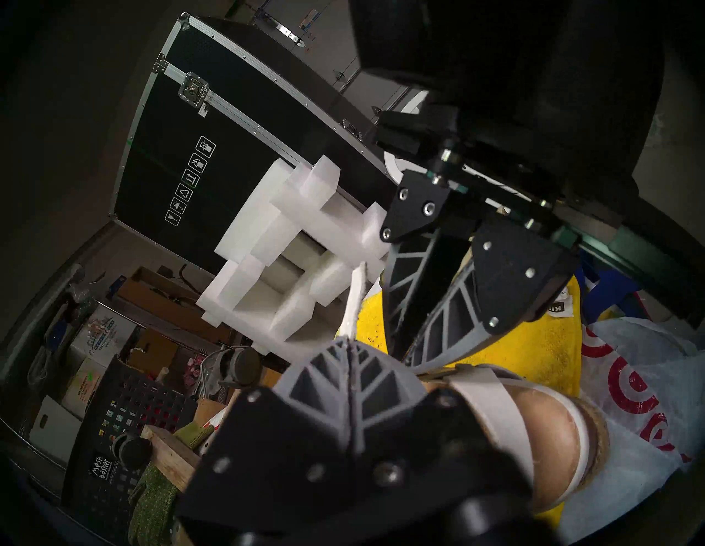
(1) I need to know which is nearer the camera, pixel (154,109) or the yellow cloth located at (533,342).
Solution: yellow cloth located at (533,342)
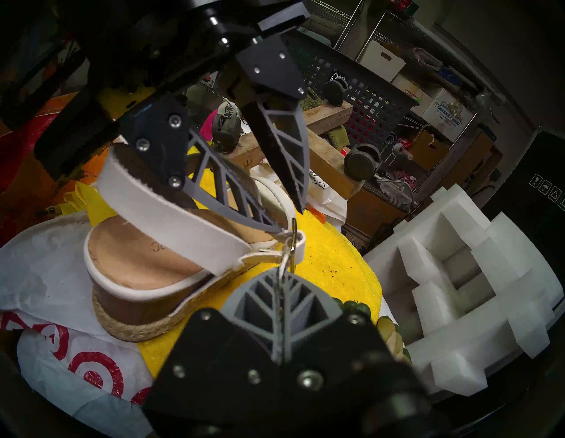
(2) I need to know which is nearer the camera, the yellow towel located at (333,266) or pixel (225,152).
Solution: yellow towel located at (333,266)
